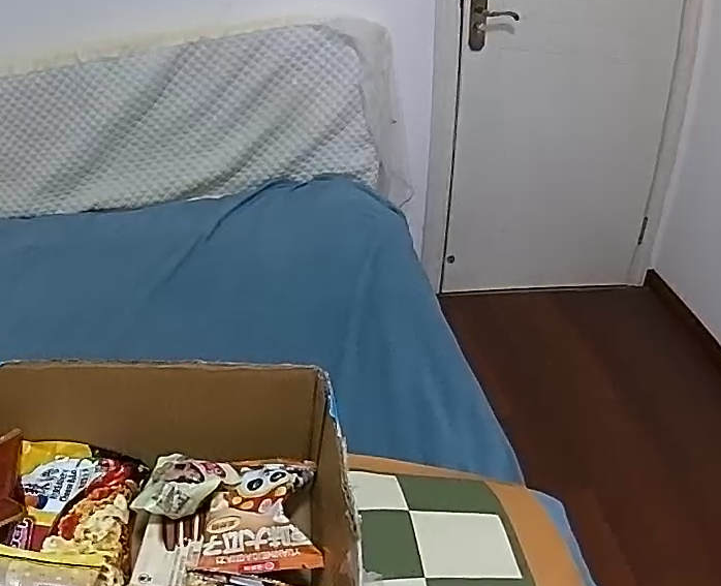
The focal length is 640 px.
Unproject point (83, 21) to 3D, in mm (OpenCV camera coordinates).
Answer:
(-654, -719, 1400)

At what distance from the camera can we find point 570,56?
5.658ft

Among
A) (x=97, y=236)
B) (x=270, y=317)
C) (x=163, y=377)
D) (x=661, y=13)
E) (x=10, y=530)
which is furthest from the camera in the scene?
(x=661, y=13)

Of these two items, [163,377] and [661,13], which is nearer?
[163,377]

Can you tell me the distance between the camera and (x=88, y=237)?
4.632 feet

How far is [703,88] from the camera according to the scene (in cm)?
179.2

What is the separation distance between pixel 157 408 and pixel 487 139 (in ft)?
5.17

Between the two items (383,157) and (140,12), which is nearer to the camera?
(140,12)

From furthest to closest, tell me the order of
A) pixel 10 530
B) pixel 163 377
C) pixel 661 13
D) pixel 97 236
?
pixel 661 13 > pixel 97 236 > pixel 163 377 > pixel 10 530

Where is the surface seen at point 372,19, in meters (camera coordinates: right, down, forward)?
(0.049, -0.724, 1.573)

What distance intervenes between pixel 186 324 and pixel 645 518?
1128 millimetres

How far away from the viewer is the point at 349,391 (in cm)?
99.8

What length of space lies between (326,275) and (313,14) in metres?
0.74

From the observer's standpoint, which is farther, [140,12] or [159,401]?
[140,12]

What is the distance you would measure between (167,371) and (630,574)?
1.22 metres

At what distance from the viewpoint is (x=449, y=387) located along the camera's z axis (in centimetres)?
102.7

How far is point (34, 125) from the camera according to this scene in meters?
1.44

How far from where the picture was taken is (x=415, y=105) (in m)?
1.73

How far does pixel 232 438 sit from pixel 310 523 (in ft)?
0.28

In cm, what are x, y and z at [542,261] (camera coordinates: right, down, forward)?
(61.3, -12.1, 210.4)

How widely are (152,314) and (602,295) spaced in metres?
1.60

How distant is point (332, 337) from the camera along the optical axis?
111.1cm

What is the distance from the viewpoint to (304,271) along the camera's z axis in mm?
1286
